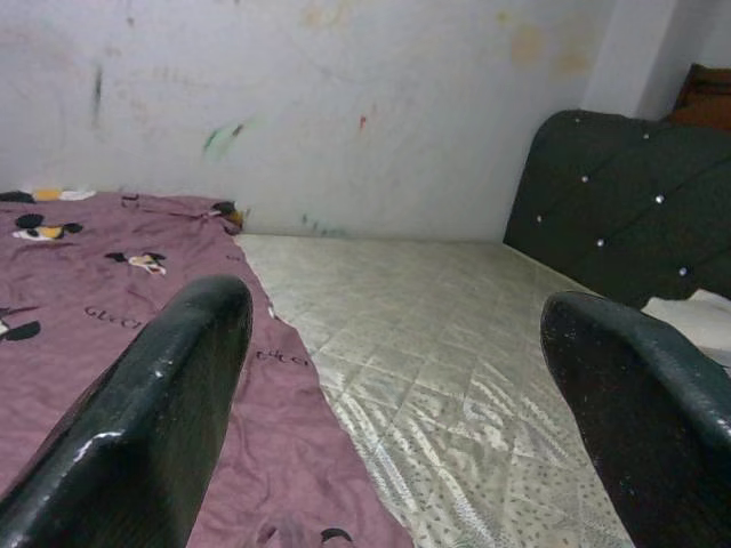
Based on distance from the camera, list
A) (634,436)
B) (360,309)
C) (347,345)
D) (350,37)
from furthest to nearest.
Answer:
(350,37), (360,309), (347,345), (634,436)

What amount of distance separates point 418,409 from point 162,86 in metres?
1.030

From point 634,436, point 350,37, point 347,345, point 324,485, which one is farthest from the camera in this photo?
point 350,37

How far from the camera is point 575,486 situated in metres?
0.672

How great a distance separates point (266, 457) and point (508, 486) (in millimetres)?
340

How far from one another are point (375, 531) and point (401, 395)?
314 mm

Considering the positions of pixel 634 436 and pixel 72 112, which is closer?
pixel 634 436

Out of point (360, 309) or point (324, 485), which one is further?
point (360, 309)

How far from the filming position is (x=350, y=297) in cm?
113.3

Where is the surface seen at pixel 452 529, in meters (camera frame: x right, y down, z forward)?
(0.106, 0.318, 0.566)

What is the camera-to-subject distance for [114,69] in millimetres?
1142

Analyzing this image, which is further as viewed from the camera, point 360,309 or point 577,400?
point 360,309

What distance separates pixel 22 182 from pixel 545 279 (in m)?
1.534

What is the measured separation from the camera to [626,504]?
75 mm

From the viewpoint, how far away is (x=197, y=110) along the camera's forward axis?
4.117 feet

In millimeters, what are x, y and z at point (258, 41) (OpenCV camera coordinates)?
(-293, -622, 1256)

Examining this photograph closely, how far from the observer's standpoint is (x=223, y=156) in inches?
52.25

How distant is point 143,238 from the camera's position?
1.118m

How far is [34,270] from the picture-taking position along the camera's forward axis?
2.941ft

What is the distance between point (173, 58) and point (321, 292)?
71.3cm

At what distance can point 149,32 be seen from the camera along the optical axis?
1.143 meters

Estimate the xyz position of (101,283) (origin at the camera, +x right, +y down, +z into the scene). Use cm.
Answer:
(-52.0, 2.6, 90.7)
